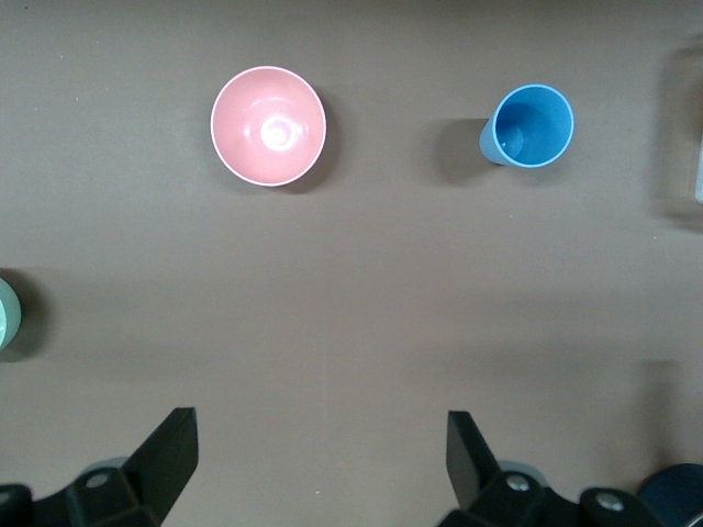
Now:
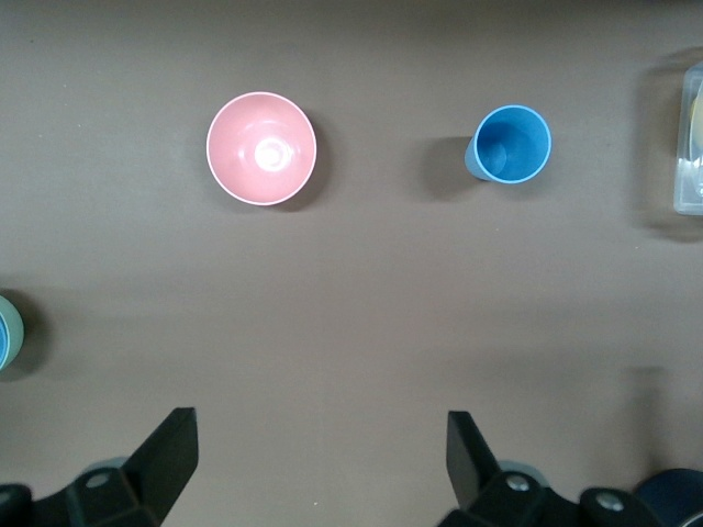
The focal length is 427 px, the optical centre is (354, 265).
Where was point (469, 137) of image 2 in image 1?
[486, 119]
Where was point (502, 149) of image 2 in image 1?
[519, 132]
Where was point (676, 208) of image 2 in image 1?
[697, 197]
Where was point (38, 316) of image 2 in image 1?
[36, 298]
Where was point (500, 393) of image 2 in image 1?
[508, 384]
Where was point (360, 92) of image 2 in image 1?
[372, 70]
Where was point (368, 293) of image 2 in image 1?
[376, 280]
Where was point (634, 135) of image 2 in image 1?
[657, 120]
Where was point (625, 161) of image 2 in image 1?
[646, 148]
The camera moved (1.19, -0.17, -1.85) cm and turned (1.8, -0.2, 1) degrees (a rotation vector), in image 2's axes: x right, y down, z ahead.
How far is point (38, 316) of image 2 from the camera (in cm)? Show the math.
Match in image 1: (36, 298)
Lens distortion: small
Without the rotation = (36, 298) rotated by (-1.8, 0.2, -1) degrees = (38, 317)
Disparity in y = 317 - 316 = 1 px, too small to triangulate
Estimated depth ~ 60.7 cm
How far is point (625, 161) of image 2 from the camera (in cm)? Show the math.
Match in image 1: (646, 148)
Lens distortion: small
Without the rotation = (646, 148) rotated by (-1.8, 0.2, -1) degrees = (644, 157)
Disparity in x = 644 - 625 = 19 px
Pixels from centre = 644 - 354 = 290 px
Depth = (focal length * move right - pixels from centre * move ahead) / disparity = (427 * 1.19 - 290 * (-1.85)) / 19 = (508.13 - (-536.5)) / 19 = 1044.63 / 19 = 55.0 cm
